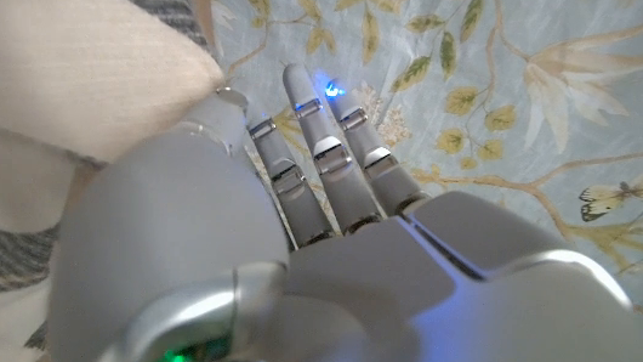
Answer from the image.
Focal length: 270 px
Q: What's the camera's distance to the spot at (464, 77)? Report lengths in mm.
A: 307
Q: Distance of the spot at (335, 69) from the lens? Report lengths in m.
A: 0.344
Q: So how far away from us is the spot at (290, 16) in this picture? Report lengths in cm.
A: 32.4
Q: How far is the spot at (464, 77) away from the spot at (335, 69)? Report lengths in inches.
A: 5.7
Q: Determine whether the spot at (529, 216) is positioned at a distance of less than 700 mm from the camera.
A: Yes
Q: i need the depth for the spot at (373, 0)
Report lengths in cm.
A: 29.0
